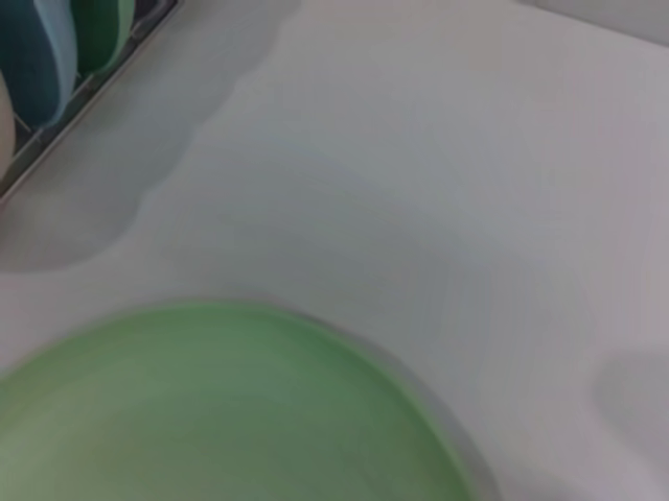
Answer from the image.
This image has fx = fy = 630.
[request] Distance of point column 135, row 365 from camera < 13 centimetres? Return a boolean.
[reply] False
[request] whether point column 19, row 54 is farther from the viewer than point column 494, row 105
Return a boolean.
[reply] False
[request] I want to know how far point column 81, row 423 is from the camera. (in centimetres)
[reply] 21.9 centimetres
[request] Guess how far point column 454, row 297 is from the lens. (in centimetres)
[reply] 23.7 centimetres
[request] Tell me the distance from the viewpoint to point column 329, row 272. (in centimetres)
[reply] 24.7 centimetres
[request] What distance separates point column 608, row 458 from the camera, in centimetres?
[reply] 20.7 centimetres
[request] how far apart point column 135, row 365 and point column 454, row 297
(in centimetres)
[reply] 11.8 centimetres
